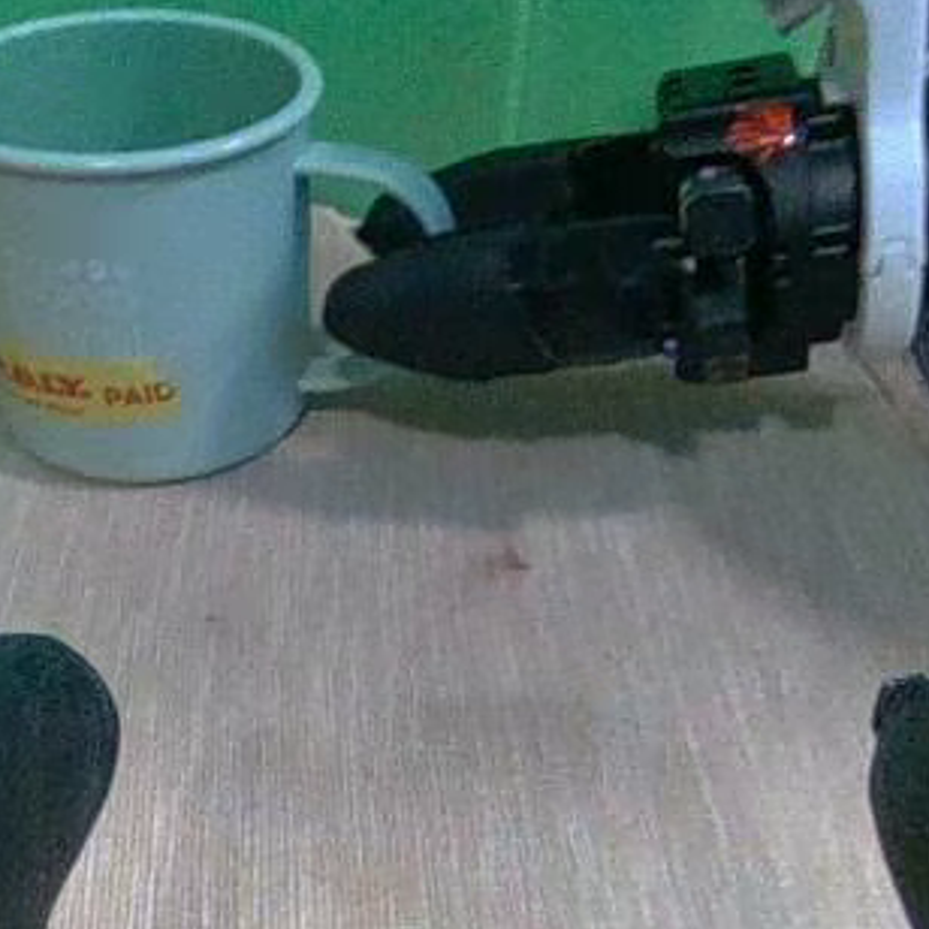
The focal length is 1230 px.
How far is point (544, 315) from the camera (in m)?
0.24
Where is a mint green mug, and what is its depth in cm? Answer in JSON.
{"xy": [149, 348], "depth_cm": 25.2}
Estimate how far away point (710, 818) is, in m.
0.21
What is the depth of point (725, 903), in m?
0.20
